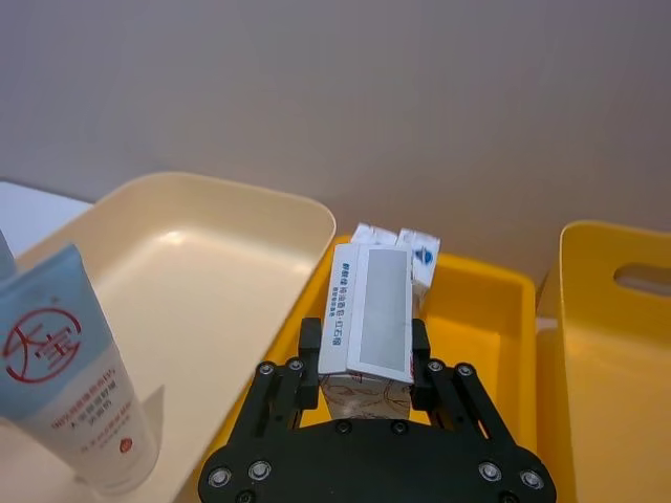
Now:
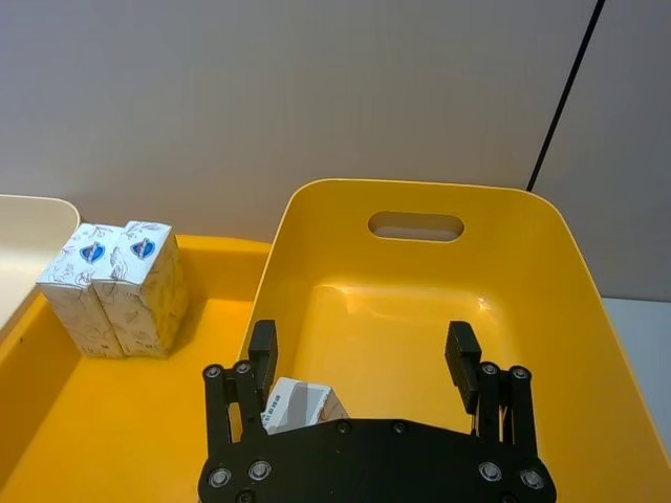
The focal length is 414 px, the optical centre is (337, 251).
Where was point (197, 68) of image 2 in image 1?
[511, 106]
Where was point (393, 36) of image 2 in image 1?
out of view
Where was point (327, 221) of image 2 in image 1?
[573, 263]
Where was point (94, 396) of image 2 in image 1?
hidden
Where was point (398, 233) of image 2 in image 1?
[641, 287]
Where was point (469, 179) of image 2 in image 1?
out of view
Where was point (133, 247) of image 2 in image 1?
[416, 253]
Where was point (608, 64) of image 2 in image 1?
out of view
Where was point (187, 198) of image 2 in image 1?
[434, 218]
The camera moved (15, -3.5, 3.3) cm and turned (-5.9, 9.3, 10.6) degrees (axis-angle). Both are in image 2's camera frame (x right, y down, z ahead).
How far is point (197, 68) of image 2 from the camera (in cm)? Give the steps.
Match in image 1: (511, 106)
Lens distortion: small
With the camera's turn undone = (511, 106) rotated by (5.9, -9.3, -10.6) degrees = (410, 41)
Parallax in x = 410 − 197 = 213 px
Pixels from centre = 410 − 337 = 73 px
Depth = (focal length × move right − pixels from centre × move ahead) ÷ parallax = (414 × 15 − 73 × 3.3) ÷ 213 = (6210 − 240.9) ÷ 213 = 5969.1 ÷ 213 = 28.0 cm
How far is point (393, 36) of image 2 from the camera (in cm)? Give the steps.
Match in image 1: out of view, so can't triangulate
Depth by eye ≈ 25.0 cm
